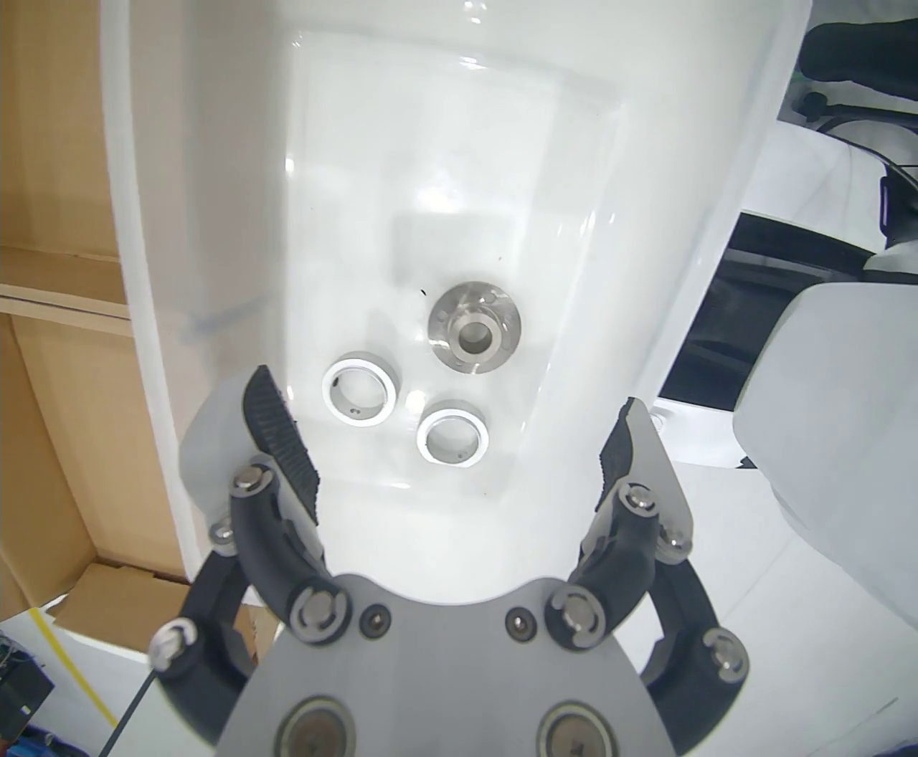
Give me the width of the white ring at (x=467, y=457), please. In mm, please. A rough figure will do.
49
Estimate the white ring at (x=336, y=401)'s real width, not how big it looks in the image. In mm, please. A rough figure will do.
51
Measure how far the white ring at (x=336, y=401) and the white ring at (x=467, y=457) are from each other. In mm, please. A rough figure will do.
99
